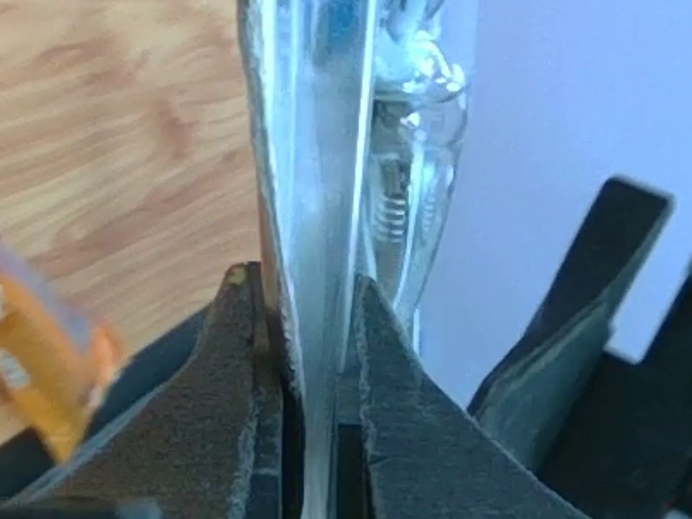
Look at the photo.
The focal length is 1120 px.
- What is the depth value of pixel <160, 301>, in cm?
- Roughly 64 cm from the viewpoint.
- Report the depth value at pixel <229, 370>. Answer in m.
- 0.11 m, roughly.
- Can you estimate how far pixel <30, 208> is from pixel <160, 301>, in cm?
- 14 cm or so.
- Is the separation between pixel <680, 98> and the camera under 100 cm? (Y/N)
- Y
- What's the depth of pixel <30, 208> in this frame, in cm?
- About 51 cm from the camera.
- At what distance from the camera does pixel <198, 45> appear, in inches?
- Approximately 27 in.
